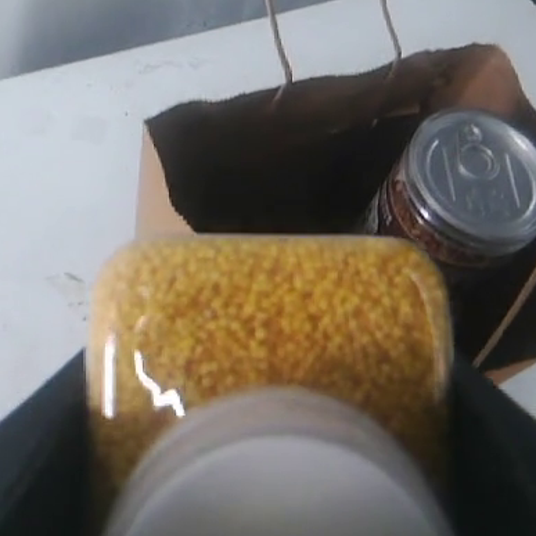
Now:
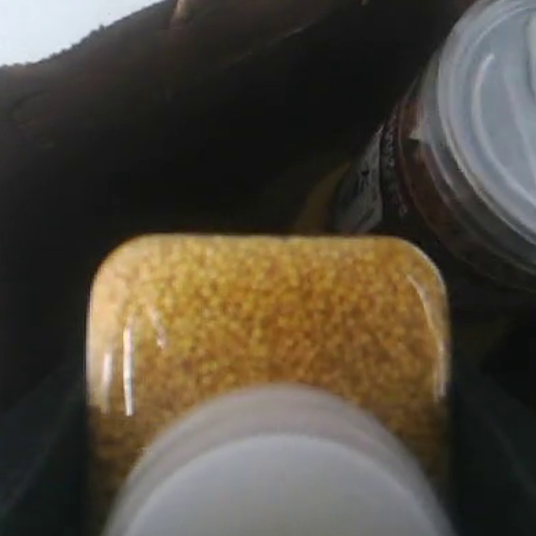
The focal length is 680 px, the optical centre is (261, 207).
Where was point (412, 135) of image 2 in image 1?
[396, 178]
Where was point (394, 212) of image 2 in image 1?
[384, 222]
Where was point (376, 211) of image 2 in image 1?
[376, 226]
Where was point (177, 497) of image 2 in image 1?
on the gripper
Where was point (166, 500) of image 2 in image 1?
on the gripper
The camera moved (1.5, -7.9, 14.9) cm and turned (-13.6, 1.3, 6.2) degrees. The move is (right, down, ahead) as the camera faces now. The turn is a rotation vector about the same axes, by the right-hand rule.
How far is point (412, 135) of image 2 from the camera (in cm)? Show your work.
Same point in image 1: (396, 178)
Lens distortion: small
With the camera's turn undone = (396, 178) rotated by (13.6, -1.3, -6.2) degrees = (372, -2)
Shift in y = -2 - 135 = -137 px
Pixels from centre = -2 - 207 = -209 px
Depth = (focal length * move down - pixels from centre * move ahead) / shift = (680 * (-7.9) - (-209) * 14.9) / (-137) = (-5372 - (-3114.1)) / (-137) = -2257.9 / (-137) = 16.5 cm
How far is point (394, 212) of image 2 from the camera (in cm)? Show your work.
Same point in image 1: (384, 222)
Lens distortion: small
With the camera's turn undone = (384, 222) rotated by (13.6, -1.3, -6.2) degrees = (363, 46)
Shift in y = 46 - 212 = -166 px
Pixels from centre = 46 - 207 = -161 px
Depth = (focal length * move down - pixels from centre * move ahead) / shift = (680 * (-7.9) - (-161) * 14.9) / (-166) = (-5372 - (-2398.9)) / (-166) = -2973.1 / (-166) = 17.9 cm
